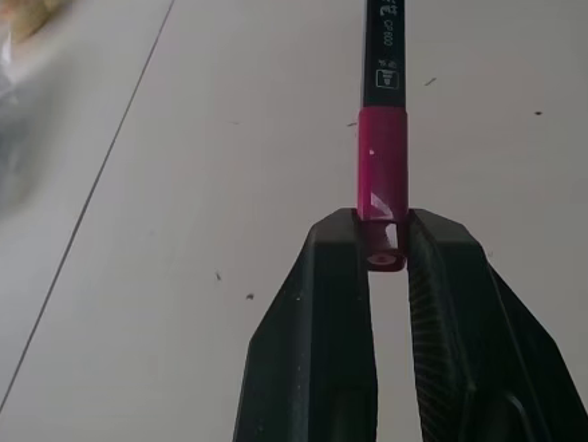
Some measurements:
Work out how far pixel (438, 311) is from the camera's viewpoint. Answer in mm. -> ~69 millimeters
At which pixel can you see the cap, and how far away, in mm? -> (383, 164), 99 millimeters
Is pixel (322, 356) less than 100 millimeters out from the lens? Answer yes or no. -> yes
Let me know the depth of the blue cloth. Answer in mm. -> no blue cloth in view
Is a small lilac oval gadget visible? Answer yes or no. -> no
